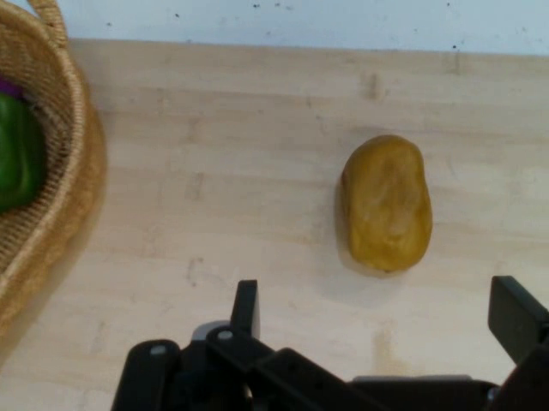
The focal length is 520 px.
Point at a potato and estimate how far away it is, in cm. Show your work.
Location: (386, 202)
Edges: (374, 138), (397, 270)
Size in the image = sqrt((397 - 374)^2 + (270 - 138)^2) = 134 px
Physical size ≈ 9.4 cm
Depth = focal length * physical size / size in the image = 520 * 9.4 / 134 = 36.5 cm
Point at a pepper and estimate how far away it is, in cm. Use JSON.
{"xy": [18, 162], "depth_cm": 38.9}
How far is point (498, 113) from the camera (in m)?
0.407
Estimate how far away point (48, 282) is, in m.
0.405
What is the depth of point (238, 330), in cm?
13.2
